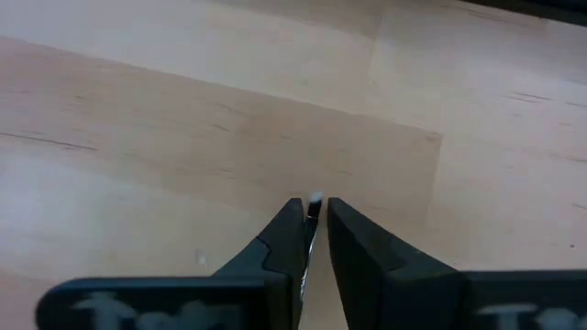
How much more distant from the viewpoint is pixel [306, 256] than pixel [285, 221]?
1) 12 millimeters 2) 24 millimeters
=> 2
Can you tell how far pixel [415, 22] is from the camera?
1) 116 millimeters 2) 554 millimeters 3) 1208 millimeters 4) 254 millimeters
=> 1
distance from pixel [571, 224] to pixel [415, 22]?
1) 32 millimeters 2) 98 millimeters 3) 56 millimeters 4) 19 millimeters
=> 2
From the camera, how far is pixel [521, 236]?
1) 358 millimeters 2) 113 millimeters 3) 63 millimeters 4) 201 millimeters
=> 2
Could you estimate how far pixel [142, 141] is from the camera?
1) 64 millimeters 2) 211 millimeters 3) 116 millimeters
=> 3
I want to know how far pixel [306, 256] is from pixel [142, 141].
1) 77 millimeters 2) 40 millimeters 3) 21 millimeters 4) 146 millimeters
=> 1
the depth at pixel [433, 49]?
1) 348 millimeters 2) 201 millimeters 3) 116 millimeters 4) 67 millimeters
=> 3
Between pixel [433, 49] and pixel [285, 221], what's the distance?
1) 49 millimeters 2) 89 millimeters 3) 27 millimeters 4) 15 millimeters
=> 2
